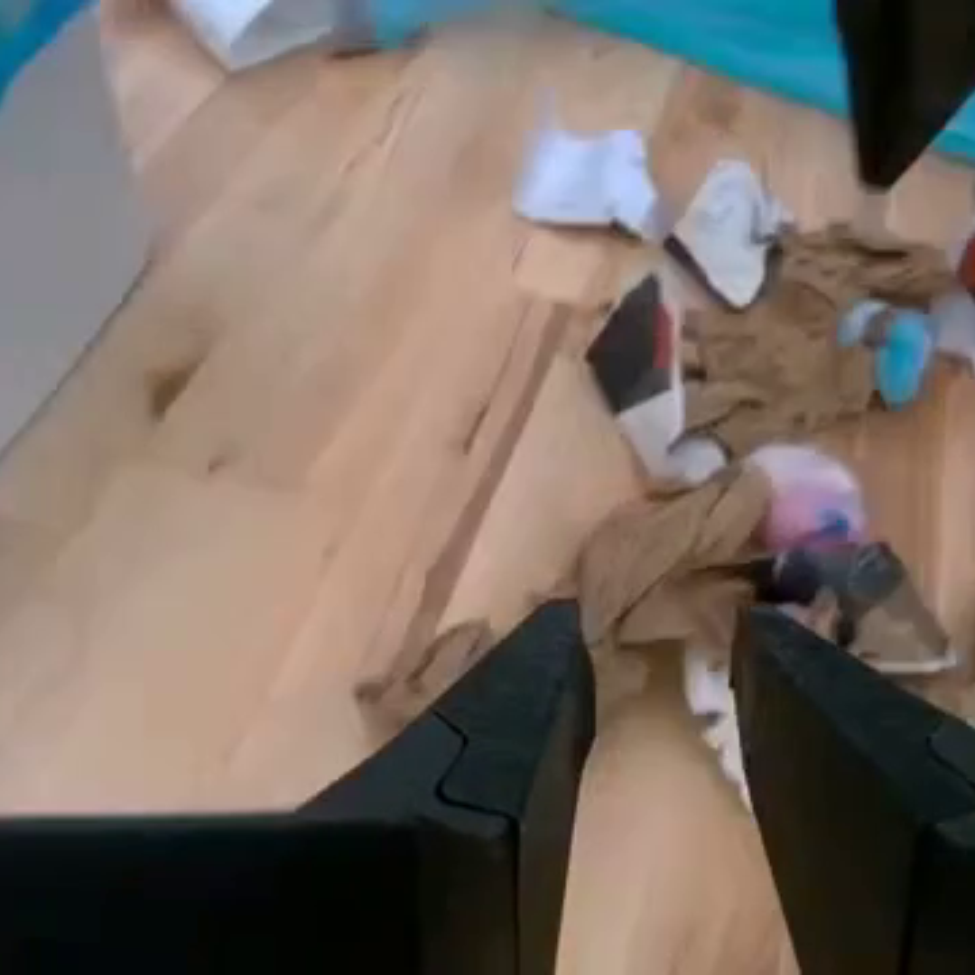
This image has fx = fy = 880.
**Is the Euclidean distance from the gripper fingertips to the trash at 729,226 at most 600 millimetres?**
Yes.

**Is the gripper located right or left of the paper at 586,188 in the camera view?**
Right.

